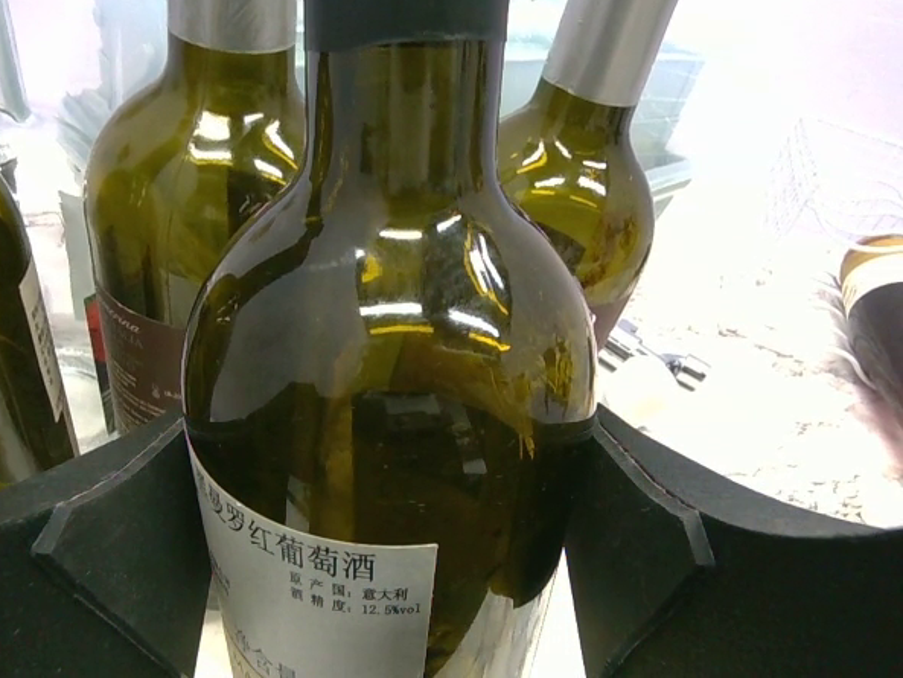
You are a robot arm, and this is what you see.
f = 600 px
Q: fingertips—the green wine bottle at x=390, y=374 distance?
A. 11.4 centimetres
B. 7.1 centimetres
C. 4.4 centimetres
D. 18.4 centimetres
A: B. 7.1 centimetres
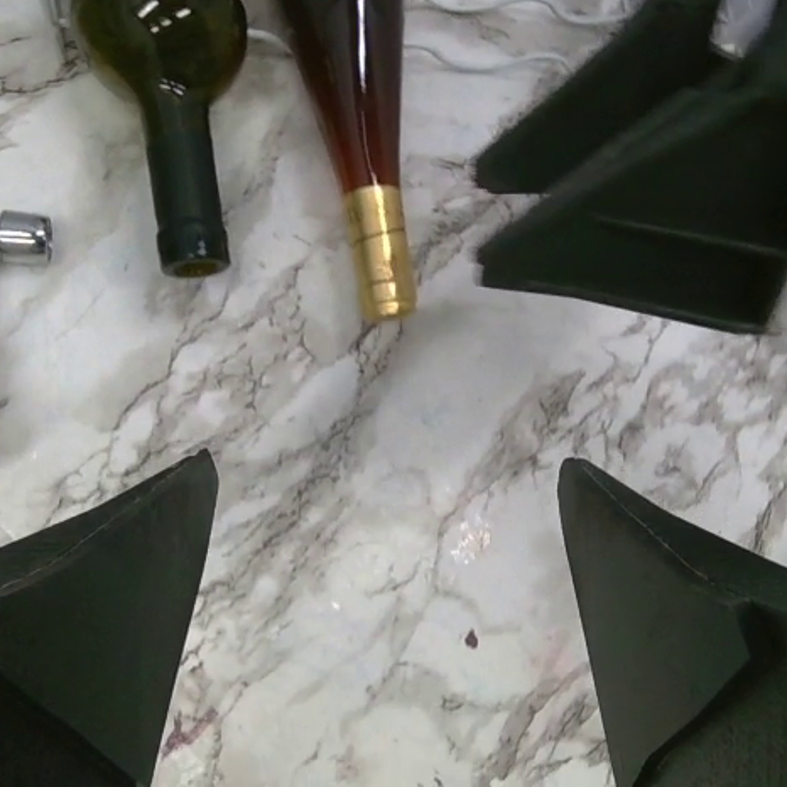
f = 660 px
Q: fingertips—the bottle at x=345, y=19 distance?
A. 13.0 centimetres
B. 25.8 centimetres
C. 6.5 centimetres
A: B. 25.8 centimetres
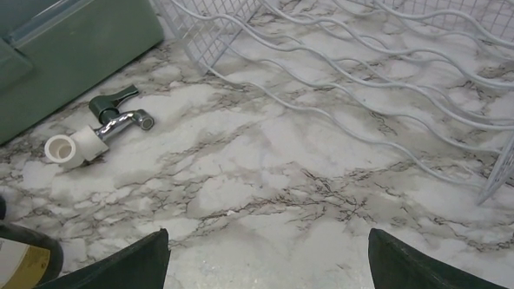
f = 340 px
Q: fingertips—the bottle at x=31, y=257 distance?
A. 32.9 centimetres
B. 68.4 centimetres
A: A. 32.9 centimetres
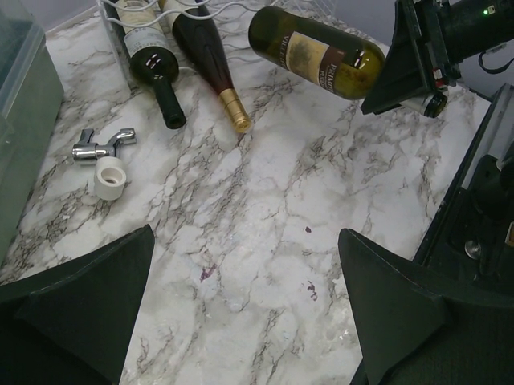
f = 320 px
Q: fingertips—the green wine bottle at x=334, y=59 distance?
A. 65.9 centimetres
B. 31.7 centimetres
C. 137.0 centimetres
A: B. 31.7 centimetres
